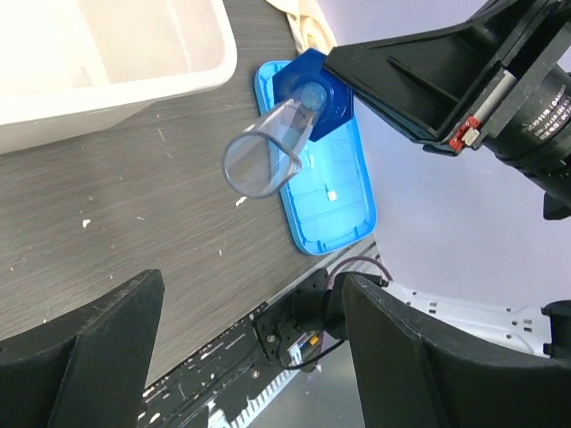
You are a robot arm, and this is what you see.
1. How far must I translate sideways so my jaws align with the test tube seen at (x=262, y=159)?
4 mm to the right
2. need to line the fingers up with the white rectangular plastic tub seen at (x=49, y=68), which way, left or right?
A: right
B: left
B
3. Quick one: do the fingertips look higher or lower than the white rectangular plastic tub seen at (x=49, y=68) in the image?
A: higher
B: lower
B
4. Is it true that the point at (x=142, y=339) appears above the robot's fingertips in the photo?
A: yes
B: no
B
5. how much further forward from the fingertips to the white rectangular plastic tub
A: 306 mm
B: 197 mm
A
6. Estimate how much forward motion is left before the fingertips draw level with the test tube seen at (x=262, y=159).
8 mm
